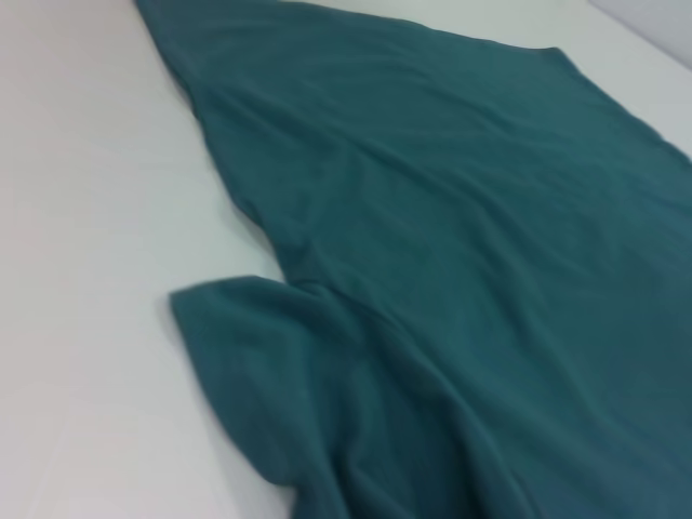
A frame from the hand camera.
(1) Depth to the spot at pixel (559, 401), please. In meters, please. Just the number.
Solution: 0.338
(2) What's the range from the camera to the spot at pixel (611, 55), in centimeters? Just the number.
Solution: 92.4
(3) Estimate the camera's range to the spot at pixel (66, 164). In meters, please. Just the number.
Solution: 0.375
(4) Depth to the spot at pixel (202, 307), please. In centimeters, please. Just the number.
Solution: 31.8
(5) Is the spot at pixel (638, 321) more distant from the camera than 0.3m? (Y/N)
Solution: Y.
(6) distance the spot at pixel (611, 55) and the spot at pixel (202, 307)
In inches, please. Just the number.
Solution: 32.0
